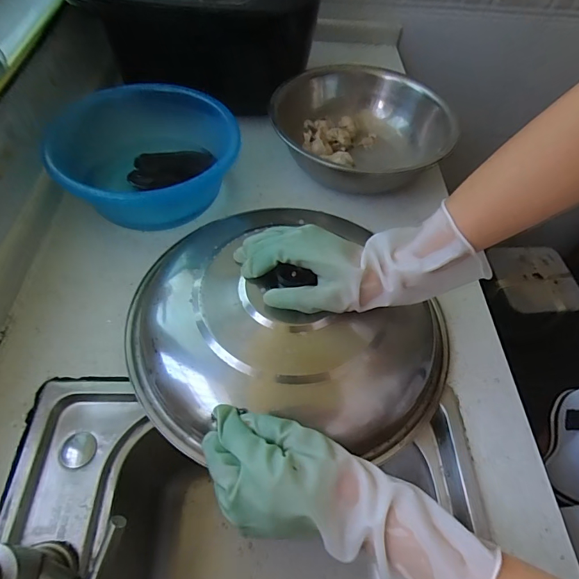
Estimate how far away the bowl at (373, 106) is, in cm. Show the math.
Opposite edges: (273, 127), (458, 127)
Actual size ≈ 28.9 cm
Size in the image = 458 - 273 = 185 px
Focal length ≈ 410 px
Distance from the camera = focal length * actual size / size in the image = 410 * 28.9 / 185 = 64.0 cm
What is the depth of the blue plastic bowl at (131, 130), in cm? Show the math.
Opposite edges: (42, 155), (238, 155)
Actual size ≈ 27.3 cm
Size in the image = 238 - 42 = 196 px
Distance from the camera = focal length * actual size / size in the image = 410 * 27.3 / 196 = 57.1 cm
